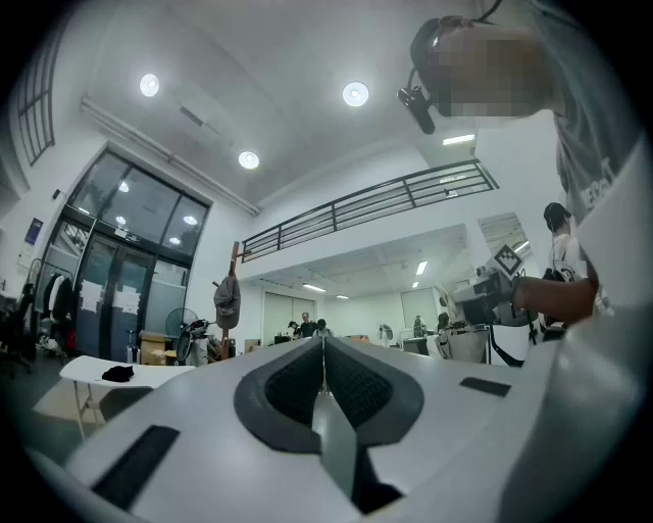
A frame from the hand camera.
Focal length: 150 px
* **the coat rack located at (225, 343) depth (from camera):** 2.1ft
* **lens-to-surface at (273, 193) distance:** 14.8ft
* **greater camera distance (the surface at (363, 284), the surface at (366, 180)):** The surface at (363, 284)
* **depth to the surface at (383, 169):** 10.1ft
